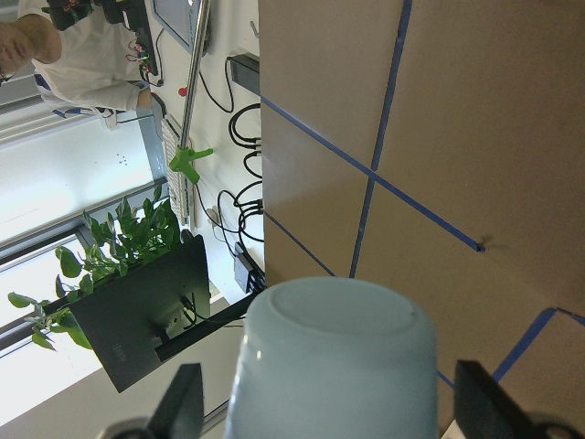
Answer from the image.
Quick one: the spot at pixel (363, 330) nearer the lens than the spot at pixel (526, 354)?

Yes.

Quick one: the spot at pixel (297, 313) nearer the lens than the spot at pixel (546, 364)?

Yes.

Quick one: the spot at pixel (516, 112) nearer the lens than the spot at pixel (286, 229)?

Yes.

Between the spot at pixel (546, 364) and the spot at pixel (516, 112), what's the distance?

About 27.1 centimetres.

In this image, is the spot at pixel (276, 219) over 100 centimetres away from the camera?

No.

